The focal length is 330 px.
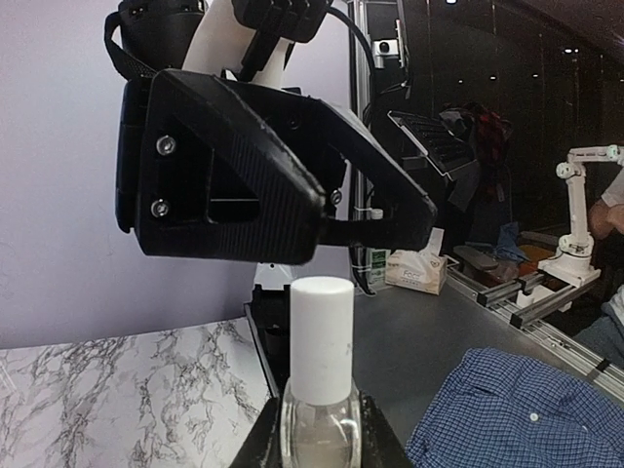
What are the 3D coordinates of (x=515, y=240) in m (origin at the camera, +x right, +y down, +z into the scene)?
(1.003, 0.001, 1.473)

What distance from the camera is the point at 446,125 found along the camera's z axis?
1.295 m

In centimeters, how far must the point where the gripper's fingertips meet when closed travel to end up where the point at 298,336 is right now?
3.3

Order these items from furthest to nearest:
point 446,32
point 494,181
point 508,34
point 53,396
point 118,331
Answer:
1. point 508,34
2. point 446,32
3. point 494,181
4. point 118,331
5. point 53,396

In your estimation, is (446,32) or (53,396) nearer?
(53,396)

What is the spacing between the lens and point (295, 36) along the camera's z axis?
13.4 centimetres

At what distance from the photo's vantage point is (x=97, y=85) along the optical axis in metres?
0.505

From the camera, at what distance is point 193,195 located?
0.351 ft

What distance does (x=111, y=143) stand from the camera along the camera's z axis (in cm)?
55.2

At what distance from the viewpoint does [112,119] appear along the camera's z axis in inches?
21.22

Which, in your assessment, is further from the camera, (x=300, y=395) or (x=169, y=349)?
(x=169, y=349)

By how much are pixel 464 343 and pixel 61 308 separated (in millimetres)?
877

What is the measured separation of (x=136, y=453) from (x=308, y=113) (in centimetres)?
47.7

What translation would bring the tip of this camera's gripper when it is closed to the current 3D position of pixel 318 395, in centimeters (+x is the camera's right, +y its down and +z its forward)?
(-0.1, -1.4, -1.6)

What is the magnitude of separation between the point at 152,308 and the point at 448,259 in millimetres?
797

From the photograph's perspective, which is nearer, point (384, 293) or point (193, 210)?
point (193, 210)

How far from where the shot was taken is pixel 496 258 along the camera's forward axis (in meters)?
1.329

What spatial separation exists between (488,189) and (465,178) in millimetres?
189

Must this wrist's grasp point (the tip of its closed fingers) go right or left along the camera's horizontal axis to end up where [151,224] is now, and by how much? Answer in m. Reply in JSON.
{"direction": "left", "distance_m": 0.058}

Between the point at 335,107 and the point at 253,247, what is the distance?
84 millimetres

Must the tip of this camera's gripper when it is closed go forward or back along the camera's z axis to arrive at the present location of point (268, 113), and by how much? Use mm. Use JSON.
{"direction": "forward", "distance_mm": 37}

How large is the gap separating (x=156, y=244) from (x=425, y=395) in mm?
482

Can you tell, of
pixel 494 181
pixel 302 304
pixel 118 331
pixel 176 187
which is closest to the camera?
pixel 302 304

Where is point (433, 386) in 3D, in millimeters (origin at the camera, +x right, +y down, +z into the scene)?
(185, 235, 472)

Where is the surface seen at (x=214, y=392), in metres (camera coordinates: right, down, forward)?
(-0.168, 0.245, 0.474)

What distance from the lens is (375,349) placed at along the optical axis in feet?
1.902

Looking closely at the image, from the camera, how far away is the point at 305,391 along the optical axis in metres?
0.078
